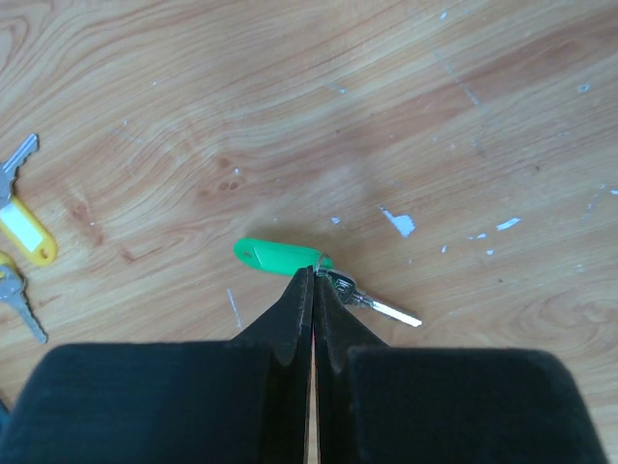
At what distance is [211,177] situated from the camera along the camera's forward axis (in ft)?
0.59

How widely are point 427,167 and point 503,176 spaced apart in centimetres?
2.9

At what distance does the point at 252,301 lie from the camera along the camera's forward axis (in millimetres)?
189

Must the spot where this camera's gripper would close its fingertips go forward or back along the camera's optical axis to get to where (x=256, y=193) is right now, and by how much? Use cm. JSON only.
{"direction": "forward", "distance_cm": 2.6}

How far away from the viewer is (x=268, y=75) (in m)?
0.16

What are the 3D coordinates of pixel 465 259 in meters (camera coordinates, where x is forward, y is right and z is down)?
(0.158, 0.063, 0.010)

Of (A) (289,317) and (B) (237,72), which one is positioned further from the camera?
(B) (237,72)

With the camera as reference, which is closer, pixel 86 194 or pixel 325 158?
pixel 325 158

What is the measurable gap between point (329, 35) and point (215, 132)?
0.07 m

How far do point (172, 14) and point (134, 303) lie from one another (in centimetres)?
14.7

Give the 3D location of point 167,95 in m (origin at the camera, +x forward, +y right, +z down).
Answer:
(0.176, -0.069, -0.066)

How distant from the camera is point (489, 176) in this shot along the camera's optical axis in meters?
0.15

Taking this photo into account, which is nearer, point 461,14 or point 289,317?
point 289,317

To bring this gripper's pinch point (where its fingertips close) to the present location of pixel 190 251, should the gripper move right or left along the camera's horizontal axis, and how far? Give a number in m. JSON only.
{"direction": "left", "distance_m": 0.062}

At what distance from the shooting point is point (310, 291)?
0.12m

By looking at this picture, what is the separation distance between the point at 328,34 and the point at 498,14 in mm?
63

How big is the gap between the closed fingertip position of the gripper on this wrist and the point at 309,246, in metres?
0.03

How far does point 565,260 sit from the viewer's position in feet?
0.48

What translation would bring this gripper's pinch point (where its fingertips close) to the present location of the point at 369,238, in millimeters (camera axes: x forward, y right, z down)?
(17, 25, -17)

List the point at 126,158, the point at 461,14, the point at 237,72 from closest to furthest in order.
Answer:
1. the point at 461,14
2. the point at 237,72
3. the point at 126,158

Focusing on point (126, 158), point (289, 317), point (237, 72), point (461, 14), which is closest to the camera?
point (289, 317)

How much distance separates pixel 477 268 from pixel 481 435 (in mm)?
138

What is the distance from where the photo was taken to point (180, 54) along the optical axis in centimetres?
17.0

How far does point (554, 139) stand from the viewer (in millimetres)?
139

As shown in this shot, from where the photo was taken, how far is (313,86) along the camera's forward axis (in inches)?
6.21

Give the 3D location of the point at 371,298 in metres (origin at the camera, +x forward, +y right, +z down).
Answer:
(0.171, 0.025, 0.028)

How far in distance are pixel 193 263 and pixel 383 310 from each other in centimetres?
9.8
